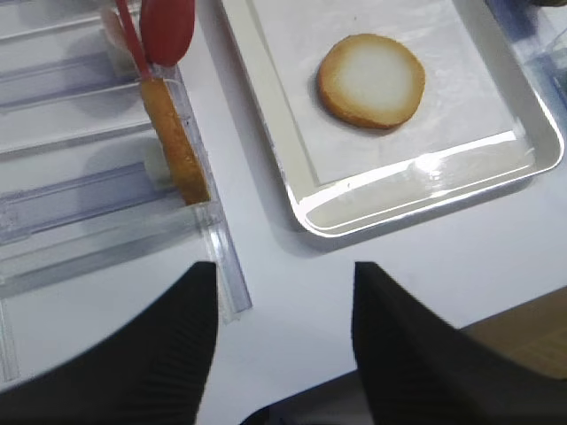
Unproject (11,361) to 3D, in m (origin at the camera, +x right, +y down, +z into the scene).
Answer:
(-0.196, 0.122, 0.314)

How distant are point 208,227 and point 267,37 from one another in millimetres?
190

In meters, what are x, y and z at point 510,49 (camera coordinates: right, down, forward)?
(0.214, -0.135, 0.414)

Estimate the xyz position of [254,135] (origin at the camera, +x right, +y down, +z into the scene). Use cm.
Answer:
(-2.7, -5.1, 38.7)

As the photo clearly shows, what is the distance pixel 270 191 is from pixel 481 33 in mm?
267

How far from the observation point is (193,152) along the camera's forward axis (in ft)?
0.92

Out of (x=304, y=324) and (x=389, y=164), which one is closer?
(x=304, y=324)

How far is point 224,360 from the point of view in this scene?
32.9 centimetres

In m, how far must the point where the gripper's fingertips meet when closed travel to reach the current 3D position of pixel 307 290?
0.24

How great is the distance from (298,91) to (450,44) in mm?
165

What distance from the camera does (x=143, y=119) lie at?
1.242 feet

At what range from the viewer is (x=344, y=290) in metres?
0.35

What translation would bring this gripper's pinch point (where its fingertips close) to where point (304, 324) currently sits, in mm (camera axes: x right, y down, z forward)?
(15, 77, 223)

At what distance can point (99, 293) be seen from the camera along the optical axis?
333mm

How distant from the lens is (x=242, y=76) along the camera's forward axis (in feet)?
1.32

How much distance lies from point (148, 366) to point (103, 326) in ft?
0.96

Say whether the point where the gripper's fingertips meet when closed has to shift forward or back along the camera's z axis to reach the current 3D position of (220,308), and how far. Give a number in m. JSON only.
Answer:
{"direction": "forward", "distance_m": 0.219}

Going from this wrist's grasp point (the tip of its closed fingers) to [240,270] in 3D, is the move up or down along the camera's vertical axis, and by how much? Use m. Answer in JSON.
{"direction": "down", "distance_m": 0.035}

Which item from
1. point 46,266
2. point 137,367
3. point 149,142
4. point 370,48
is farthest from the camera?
point 370,48

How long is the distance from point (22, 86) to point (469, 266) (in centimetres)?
41.3

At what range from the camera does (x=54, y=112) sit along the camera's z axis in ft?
1.22

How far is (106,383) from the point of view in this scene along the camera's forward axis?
62 mm

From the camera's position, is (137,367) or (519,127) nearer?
(137,367)

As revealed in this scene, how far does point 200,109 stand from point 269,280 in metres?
0.16

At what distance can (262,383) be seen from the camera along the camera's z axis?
328mm

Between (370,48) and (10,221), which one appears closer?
(10,221)

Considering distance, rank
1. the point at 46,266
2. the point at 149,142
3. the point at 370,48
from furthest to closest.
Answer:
the point at 370,48 > the point at 149,142 > the point at 46,266
